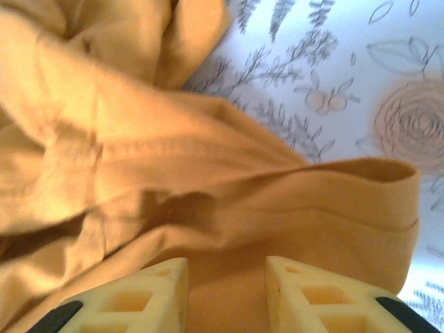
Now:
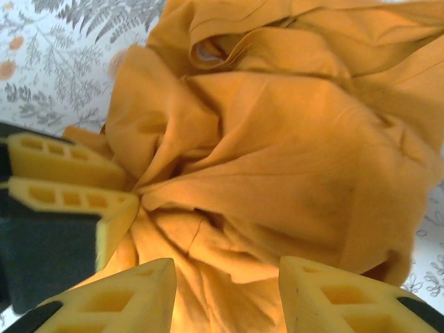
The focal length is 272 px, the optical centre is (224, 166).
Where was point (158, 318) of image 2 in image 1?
on the gripper
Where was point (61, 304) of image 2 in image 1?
on the gripper
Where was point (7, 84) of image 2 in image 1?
out of view
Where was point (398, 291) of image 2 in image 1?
on the gripper
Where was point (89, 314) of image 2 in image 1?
on the gripper
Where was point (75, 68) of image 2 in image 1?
out of view
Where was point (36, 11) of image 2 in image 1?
out of view
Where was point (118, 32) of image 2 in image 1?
out of view
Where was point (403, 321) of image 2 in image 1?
on the gripper
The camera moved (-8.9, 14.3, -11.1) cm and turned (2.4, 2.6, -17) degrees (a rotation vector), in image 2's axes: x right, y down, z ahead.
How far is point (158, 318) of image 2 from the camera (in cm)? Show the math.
Match in image 1: it moves with the camera, so can't triangulate
Depth: about 7.3 cm
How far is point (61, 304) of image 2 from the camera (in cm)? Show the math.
Match in image 1: it moves with the camera, so can't triangulate
Depth: about 6.3 cm
